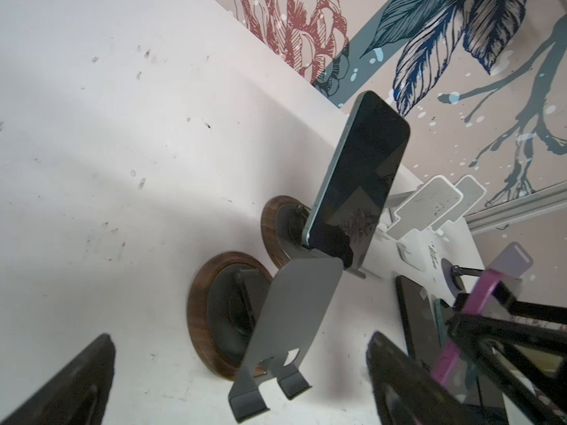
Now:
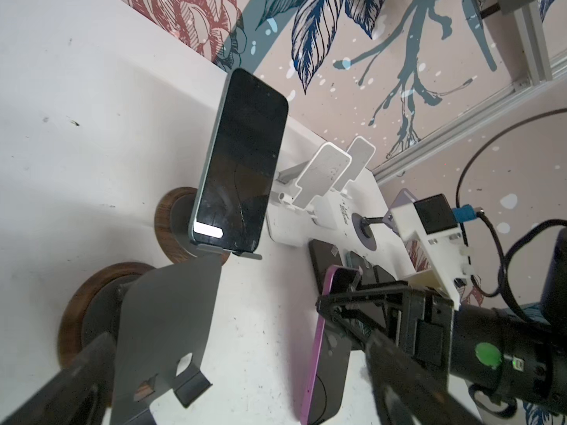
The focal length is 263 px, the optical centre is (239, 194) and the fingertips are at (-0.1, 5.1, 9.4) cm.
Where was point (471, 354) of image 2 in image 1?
out of view
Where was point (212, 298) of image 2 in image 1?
[328, 302]
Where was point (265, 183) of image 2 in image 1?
[378, 203]
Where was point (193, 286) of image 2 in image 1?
[318, 283]
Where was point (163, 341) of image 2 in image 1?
[286, 328]
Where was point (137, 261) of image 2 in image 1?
[247, 253]
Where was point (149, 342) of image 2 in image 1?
[277, 324]
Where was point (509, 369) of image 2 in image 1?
out of view
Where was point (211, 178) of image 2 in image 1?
[332, 189]
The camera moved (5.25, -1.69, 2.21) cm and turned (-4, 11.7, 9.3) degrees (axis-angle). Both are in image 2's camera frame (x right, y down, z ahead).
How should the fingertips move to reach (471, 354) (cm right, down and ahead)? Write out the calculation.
Match in image 1: out of view, so can't triangulate
Depth ≈ 19.9 cm
Right of the camera ≈ 17.7 cm
Down from the camera ≈ 11.3 cm
Offset = (right, down, depth) − fingertips = (17.7, 11.3, 19.9) − (-0.1, 5.1, 9.4) = (17.8, 6.2, 10.5) cm
Between the fingers? no
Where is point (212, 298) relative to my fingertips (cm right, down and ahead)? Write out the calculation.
Match in image 1: (328, 302)
Lens distortion: small
Corrected for the turn = (328, 302) rotated by (4, -11.7, -9.3) degrees = (284, 266)
Disparity in x = 284 − 212 = 72 px
Pixels from centre = 284 − 239 = 45 px
Depth = (focal length × move right − pixels from centre × move ahead) / disparity = (263 × 5.25 − 45 × 2.21) / 72 = (1380.75 − 99.45) / 72 = 1281.3 / 72 = 17.8 cm
Right of the camera ≈ -1.8 cm
Down from the camera ≈ 6.6 cm
Offset = (right, down, depth) − fingertips = (-1.8, 6.6, 17.8) − (-0.1, 5.1, 9.4) = (-1.7, 1.5, 8.4) cm
Between the fingers? no
